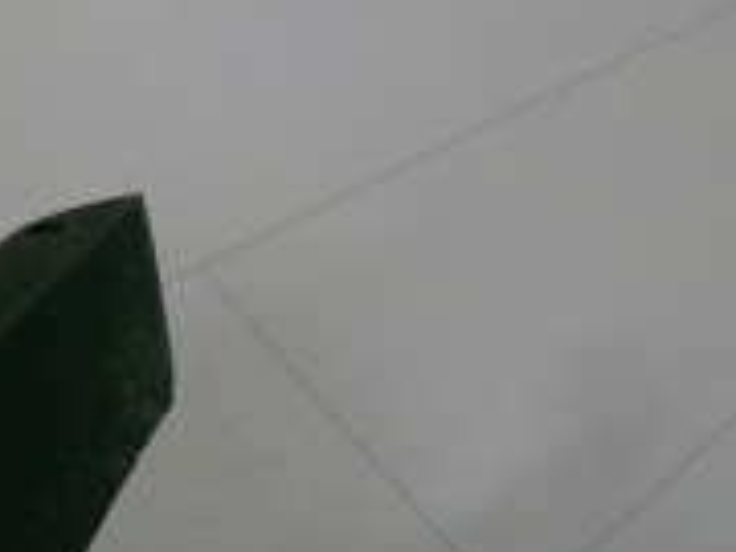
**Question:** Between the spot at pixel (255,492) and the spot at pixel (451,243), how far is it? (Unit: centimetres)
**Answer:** approx. 7 centimetres

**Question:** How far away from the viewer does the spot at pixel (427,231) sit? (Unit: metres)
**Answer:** approx. 0.18 metres

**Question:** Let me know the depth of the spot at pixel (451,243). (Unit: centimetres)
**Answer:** approx. 18 centimetres

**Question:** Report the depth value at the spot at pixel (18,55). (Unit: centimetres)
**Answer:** approx. 21 centimetres

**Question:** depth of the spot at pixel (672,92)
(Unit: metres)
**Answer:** approx. 0.22 metres

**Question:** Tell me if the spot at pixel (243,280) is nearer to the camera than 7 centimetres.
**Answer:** no

